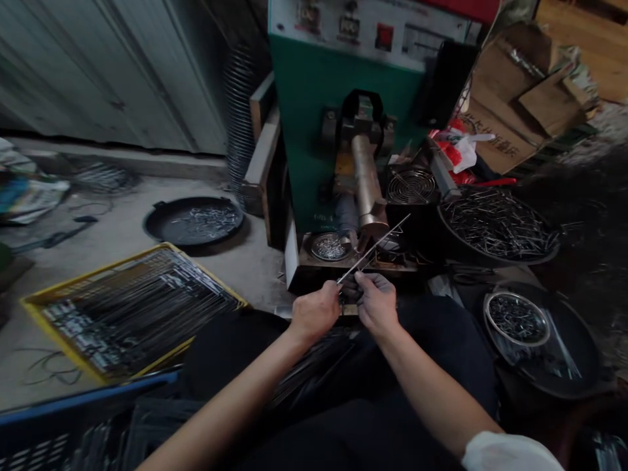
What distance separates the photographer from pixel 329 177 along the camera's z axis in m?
0.627

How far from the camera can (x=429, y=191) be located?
1.805 ft

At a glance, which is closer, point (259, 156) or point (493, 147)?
point (259, 156)

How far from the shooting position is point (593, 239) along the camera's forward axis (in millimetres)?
817

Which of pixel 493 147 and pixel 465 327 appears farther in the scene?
pixel 493 147

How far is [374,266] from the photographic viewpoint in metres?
0.896

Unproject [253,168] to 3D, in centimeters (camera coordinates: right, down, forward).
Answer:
(-9.9, -15.7, 40.5)

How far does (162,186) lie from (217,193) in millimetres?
348

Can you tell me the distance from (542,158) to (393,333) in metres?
1.622

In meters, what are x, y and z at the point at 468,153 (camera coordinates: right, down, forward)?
(0.473, -0.338, 0.533)

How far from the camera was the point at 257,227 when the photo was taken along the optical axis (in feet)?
4.121

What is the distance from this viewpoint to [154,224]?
4.188ft

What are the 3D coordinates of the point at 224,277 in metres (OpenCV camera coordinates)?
(-0.407, 0.268, 1.154)

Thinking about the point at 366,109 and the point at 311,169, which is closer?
the point at 366,109

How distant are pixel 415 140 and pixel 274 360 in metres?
0.648

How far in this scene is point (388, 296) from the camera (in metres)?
0.321

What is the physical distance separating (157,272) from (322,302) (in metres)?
0.794

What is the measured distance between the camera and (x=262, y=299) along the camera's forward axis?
3.344ft

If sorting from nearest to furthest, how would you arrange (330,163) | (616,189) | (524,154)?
(330,163) < (524,154) < (616,189)

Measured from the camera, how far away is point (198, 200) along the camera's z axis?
1.366 m

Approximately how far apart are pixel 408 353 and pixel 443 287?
593mm

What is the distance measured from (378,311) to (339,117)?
50.1 centimetres

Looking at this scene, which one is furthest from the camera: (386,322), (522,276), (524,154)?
(524,154)
